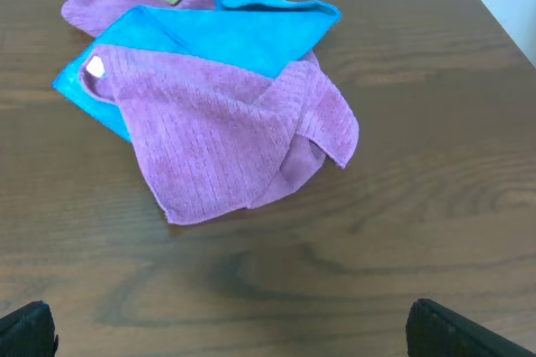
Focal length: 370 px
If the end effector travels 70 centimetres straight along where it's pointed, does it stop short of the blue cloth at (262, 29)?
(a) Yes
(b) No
(b)
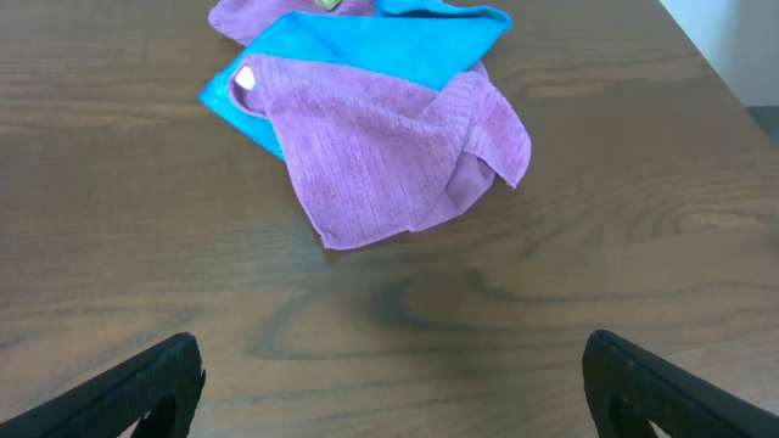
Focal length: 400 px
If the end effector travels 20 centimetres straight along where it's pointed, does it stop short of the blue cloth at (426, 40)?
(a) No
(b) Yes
(b)
